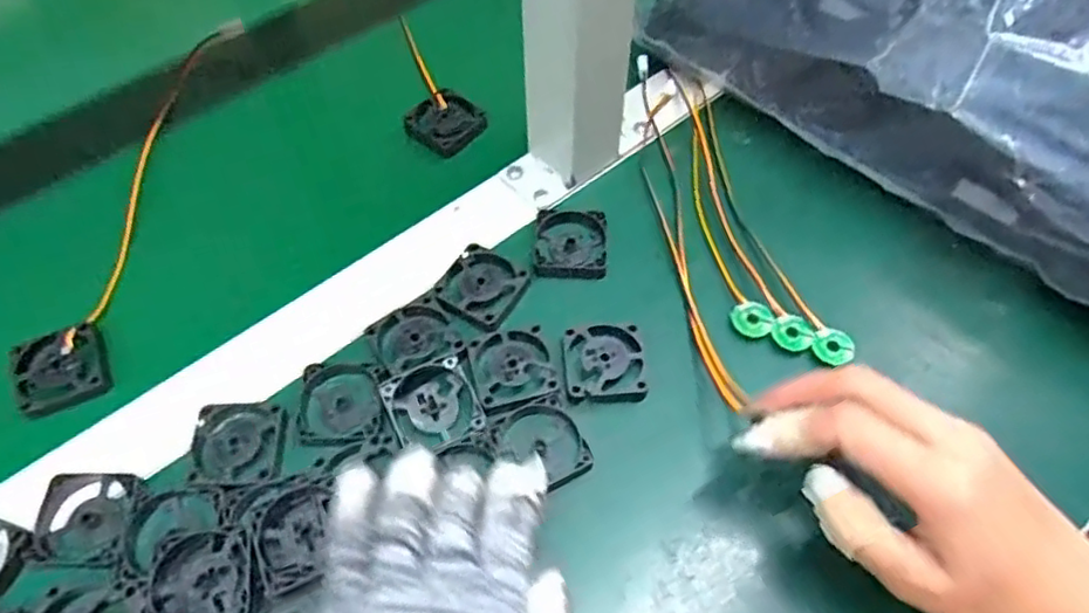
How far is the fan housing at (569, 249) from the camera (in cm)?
40.1
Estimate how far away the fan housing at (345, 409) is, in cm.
35.1
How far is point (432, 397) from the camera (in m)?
0.34
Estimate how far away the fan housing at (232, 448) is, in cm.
33.7
